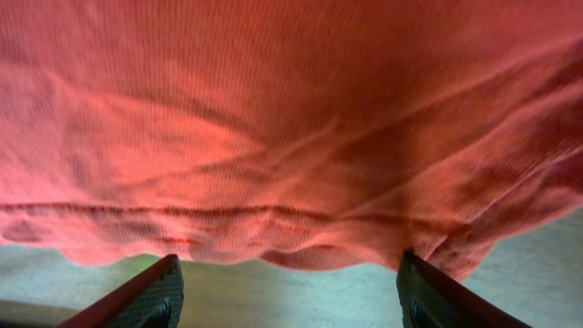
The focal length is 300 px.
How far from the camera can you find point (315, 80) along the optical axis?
0.061 m

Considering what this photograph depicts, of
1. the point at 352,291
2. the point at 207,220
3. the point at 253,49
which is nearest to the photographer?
the point at 253,49

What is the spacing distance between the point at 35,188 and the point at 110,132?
0.032 metres

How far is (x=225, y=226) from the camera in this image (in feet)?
0.285

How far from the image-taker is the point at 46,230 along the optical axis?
8.8 cm

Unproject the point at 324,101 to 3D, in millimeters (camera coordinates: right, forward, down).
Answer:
(7, 64, -14)

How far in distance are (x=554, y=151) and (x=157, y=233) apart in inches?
4.30

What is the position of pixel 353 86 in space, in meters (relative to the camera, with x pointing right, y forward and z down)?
(0.013, 0.062, -0.016)

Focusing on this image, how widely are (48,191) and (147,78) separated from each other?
48 millimetres

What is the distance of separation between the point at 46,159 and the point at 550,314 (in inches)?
7.80

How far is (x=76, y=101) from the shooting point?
6.4 cm

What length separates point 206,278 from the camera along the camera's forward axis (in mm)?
114

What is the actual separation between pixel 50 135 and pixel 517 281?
0.160 meters

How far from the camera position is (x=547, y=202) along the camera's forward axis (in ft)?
0.261

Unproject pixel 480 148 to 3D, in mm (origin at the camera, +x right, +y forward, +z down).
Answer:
(45, 71, -4)

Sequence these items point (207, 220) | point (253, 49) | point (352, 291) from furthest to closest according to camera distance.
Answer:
point (352, 291), point (207, 220), point (253, 49)

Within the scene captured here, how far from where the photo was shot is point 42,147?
0.071 meters

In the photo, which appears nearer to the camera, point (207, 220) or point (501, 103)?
point (501, 103)

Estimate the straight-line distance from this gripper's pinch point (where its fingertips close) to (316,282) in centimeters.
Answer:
2.6

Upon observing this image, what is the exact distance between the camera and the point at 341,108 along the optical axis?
2.56 inches

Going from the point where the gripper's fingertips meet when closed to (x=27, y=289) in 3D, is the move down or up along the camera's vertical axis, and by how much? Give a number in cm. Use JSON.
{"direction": "down", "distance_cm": 1.8}

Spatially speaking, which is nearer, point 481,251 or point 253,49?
point 253,49

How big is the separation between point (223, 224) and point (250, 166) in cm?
2.4

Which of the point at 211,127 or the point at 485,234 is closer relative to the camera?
the point at 211,127

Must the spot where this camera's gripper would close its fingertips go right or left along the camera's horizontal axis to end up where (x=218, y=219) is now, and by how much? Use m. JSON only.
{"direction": "left", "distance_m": 0.020}

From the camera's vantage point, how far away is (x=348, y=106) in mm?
65

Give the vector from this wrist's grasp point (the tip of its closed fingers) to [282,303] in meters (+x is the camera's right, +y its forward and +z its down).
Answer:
(-0.003, 0.031, 0.026)
